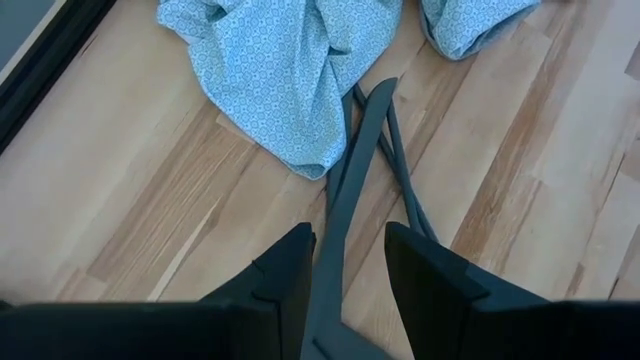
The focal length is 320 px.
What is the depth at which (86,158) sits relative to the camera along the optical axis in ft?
0.97

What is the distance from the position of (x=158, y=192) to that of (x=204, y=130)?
72mm

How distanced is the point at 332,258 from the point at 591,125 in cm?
32.4

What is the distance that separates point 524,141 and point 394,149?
0.484 ft

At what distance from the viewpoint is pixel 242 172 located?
0.31 meters

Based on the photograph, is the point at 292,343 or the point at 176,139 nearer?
the point at 292,343

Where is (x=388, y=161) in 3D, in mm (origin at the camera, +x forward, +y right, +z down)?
(327, 67, -21)

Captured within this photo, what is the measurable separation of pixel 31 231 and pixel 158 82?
0.17 meters

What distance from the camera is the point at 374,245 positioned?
320 millimetres

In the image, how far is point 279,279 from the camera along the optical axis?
6.6 centimetres

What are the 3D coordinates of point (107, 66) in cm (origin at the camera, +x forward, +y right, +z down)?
(30.4, -20.4, -11.0)

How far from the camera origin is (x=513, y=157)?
34.3 centimetres

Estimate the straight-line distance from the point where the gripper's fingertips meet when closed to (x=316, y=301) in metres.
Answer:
0.22

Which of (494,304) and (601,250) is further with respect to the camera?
(601,250)

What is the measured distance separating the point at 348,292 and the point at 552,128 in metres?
0.28

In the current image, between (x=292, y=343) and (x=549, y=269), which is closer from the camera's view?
(x=292, y=343)

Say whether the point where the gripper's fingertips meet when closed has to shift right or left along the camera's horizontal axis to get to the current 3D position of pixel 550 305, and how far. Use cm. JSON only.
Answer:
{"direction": "right", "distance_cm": 1.9}

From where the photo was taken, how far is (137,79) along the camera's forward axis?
0.31m

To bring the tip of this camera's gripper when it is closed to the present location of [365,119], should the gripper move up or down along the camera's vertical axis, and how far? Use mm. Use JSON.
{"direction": "up", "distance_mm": 81}

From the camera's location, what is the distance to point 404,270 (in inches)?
3.52

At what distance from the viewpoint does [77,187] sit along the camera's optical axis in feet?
0.96

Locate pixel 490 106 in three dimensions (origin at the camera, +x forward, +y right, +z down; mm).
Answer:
(346, 180, -82)

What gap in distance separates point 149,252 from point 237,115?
150 mm

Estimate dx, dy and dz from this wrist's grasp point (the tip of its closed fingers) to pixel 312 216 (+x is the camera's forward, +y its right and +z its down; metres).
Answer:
(0.206, -0.020, 0.014)

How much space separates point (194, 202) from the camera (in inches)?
11.96
